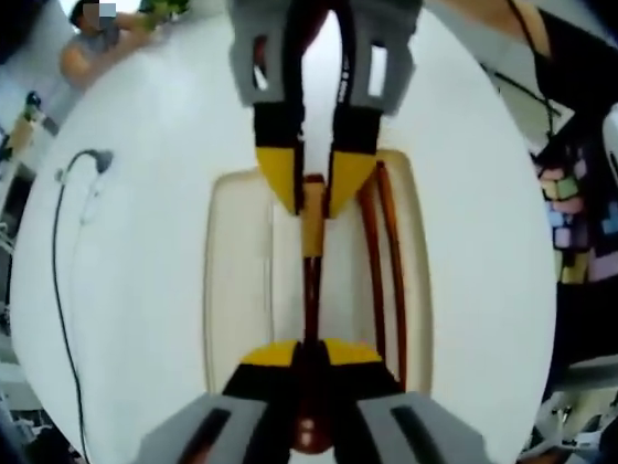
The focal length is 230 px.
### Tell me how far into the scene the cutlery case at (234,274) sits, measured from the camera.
16.9 centimetres.

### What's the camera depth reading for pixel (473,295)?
14.8 centimetres.

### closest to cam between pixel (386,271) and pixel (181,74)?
Pixel (386,271).

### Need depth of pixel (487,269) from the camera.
15.3 centimetres.

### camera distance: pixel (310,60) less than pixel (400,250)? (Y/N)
N.

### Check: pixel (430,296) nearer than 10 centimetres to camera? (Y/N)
N.

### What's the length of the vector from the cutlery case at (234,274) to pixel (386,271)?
11.5 centimetres.

